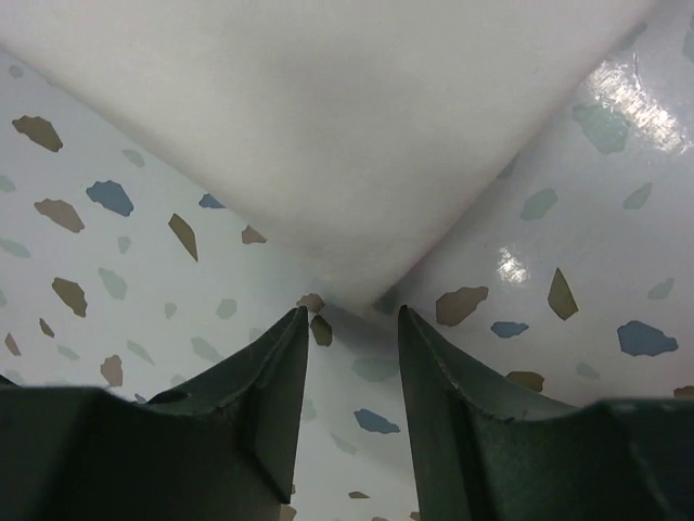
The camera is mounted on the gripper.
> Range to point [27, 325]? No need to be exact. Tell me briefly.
The camera is 20 cm from point [27, 325].
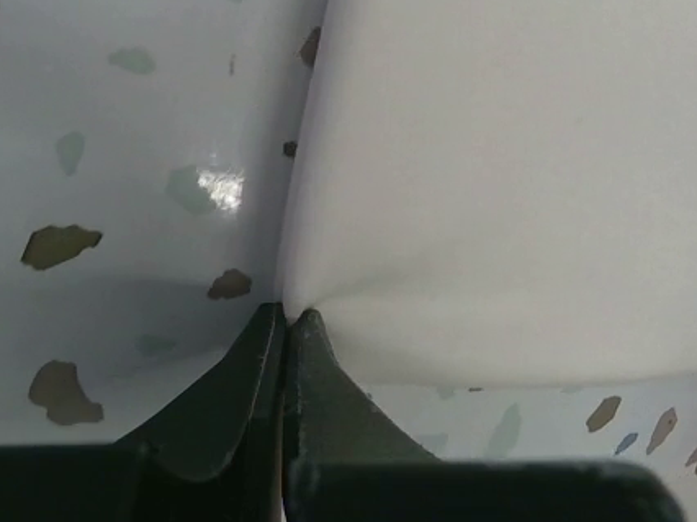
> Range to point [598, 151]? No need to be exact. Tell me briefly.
The camera is 16 cm from point [598, 151].
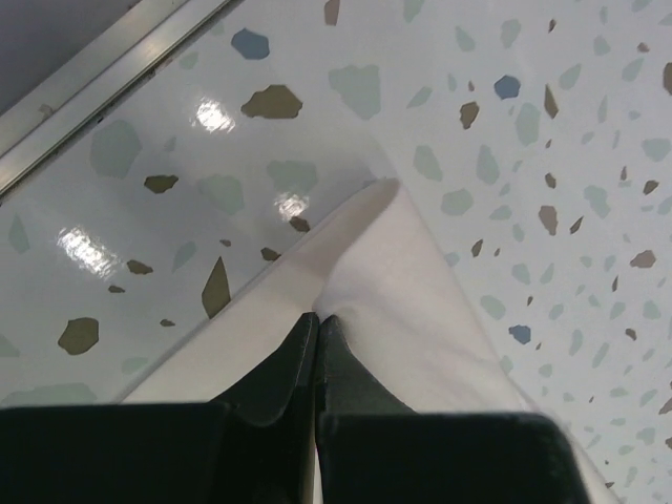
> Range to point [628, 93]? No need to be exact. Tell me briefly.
The camera is 24 cm from point [628, 93].
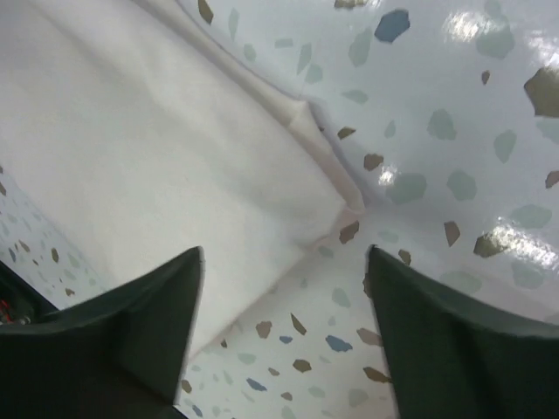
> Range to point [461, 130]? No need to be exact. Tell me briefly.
The camera is 16 cm from point [461, 130].
